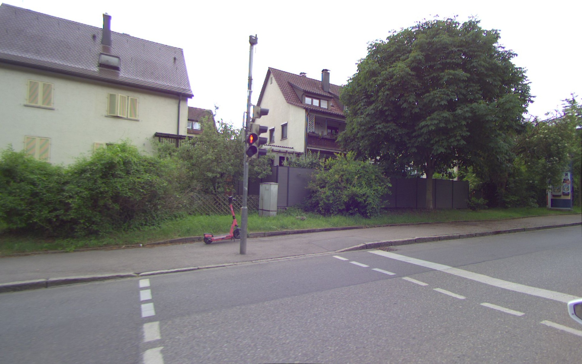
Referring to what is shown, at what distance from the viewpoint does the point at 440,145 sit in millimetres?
12952

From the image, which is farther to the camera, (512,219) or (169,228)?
(512,219)

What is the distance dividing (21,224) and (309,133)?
18.3 metres

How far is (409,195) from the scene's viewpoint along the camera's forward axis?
1849 centimetres

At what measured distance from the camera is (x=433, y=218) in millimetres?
13804

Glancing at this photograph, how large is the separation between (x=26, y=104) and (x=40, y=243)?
42.9ft

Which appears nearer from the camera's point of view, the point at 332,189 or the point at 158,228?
the point at 158,228

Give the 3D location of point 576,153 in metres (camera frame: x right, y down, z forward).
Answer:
(22.14, -2.28, 23.29)

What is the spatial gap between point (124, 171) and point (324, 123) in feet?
63.5

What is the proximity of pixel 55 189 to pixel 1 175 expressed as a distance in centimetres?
107

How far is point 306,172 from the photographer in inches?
568

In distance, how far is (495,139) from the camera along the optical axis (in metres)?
13.4

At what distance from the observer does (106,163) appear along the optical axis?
25.4ft

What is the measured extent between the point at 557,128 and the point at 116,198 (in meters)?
24.6

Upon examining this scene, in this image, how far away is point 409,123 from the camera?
16.1 m

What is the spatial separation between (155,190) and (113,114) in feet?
39.1

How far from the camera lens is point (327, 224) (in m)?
10.8

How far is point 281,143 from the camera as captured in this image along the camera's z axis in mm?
25683

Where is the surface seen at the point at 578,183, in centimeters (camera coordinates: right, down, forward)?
(2800, -9, 2928)

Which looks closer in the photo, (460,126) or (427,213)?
(460,126)

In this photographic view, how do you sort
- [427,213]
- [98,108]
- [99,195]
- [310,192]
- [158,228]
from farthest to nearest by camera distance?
[98,108] > [427,213] > [310,192] > [158,228] > [99,195]

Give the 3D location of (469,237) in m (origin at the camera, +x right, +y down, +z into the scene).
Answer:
(5.86, 1.71, 9.94)

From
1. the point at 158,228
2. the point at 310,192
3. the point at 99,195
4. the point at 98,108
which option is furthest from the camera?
the point at 98,108
